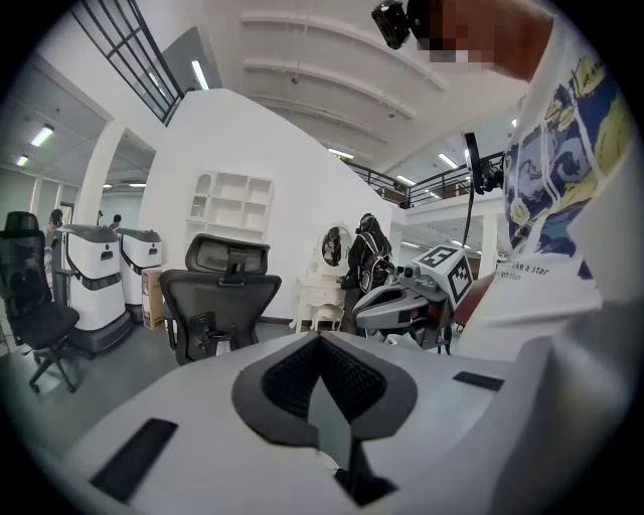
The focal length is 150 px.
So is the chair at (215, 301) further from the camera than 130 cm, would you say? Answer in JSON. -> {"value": false}
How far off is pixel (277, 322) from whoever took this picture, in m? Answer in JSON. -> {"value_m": 2.030}
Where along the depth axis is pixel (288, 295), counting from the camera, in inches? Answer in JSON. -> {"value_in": 80.7}
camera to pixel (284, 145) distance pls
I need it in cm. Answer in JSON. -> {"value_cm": 185.9}
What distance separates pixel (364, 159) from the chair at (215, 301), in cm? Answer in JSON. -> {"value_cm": 658.5}
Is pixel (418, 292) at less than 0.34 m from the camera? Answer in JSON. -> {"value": true}
